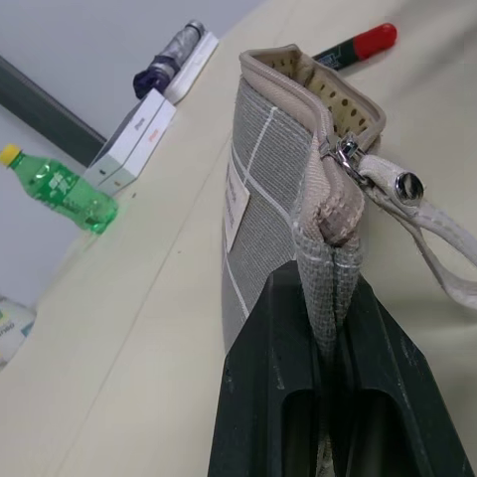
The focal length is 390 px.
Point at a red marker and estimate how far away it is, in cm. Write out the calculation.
Location: (359, 45)
Edges: (352, 38), (363, 60)
Size in pixels = √((363 - 352)² + (60 - 38)²) = 25 px
True size ≈ 1.9 cm
Depth = focal length · true size / size in pixels = 390 · 1.9 / 25 = 29.6 cm
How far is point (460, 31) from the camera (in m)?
0.230
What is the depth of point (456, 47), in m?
0.223
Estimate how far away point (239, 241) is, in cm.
17.0
